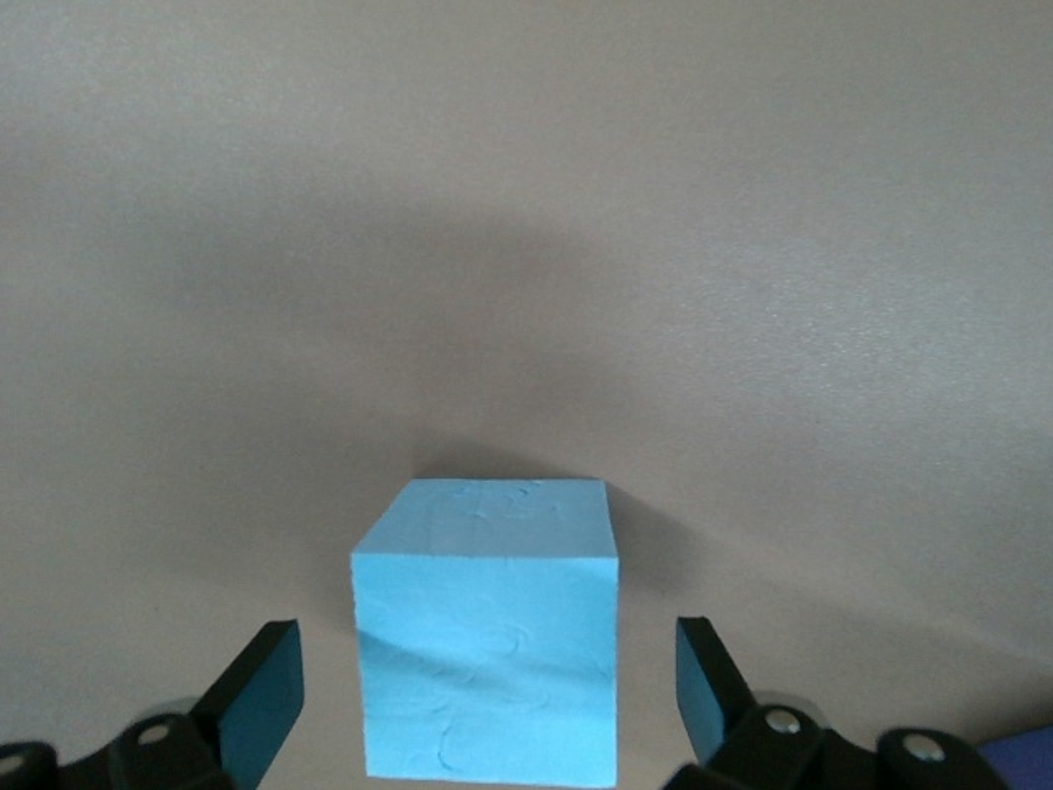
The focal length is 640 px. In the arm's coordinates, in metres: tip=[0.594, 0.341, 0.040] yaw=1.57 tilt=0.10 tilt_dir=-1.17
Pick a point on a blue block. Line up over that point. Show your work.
Blue block: at (484, 580)
Going straight down, the gripper lands at: (488, 629)
Gap right in the picture ≈ 0.002 m
Gap up in the picture ≈ 0.022 m
Picture right, in the arm's axes = (cos(yaw), sin(yaw)) = (cos(1.57), sin(1.57)) = (0.001, 1.000)
Picture up, in the arm's axes = (-sin(yaw), cos(yaw)) = (-1.000, 0.001)
Move = gap right × picture right + gap up × picture up = 0.002 × (0.001, 1.000) + 0.022 × (-1.000, 0.001) = (-0.022, 0.002) m
New position = tip + move = (0.594, 0.341) + (-0.022, 0.002) = (0.572, 0.343) m
Length of the move = √((-0.022)² + 0.002²) = 0.022 m
Lined up before moving (within 0.02 m)? 0.022 ≥ 0.02, so no
